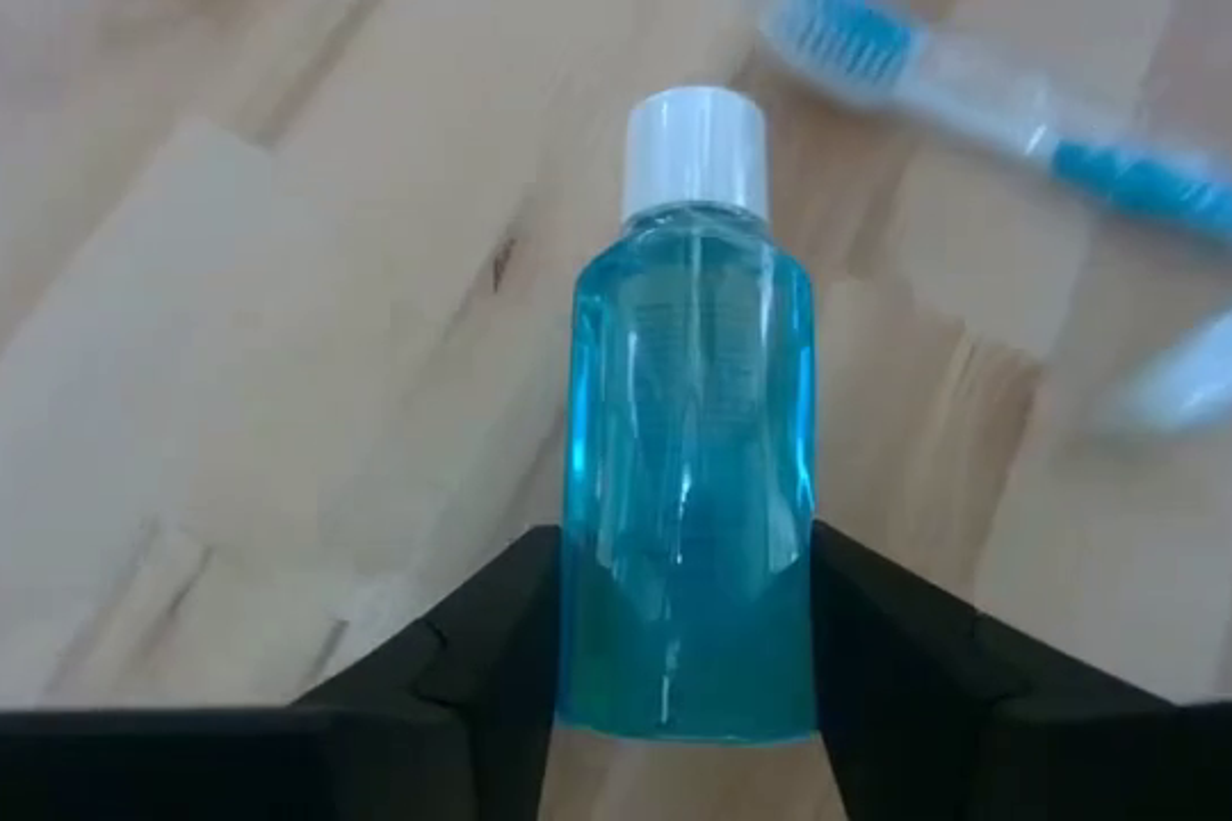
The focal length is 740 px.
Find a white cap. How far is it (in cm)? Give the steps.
Location: (696, 126)
Edge pixels: (625, 154), (764, 152)
Size in pixels = √((764 - 625)² + (154 - 152)²) = 139 px
True size ≈ 2.0 cm
Distance = focal length · true size / size in pixels = 740 · 2.0 / 139 = 10.6 cm
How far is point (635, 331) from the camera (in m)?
0.099
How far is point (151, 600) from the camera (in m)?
0.122
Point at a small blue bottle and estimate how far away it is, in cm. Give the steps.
Location: (687, 459)
Edge pixels: (686, 87), (686, 740)
Size in pixels = 740 - 87 = 653 px
True size ≈ 8.7 cm
Distance = focal length · true size / size in pixels = 740 · 8.7 / 653 = 9.9 cm
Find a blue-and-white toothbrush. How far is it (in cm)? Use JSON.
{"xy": [865, 53], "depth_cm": 14.1}
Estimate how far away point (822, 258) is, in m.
0.144
